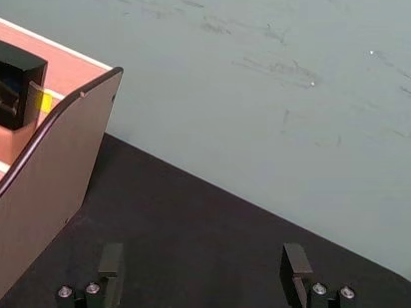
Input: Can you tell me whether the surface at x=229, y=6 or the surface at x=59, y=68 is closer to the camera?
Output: the surface at x=59, y=68
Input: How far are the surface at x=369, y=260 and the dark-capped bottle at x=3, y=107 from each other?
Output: 40.9cm
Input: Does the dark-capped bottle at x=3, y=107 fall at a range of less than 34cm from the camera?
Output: yes
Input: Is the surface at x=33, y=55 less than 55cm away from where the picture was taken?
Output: yes
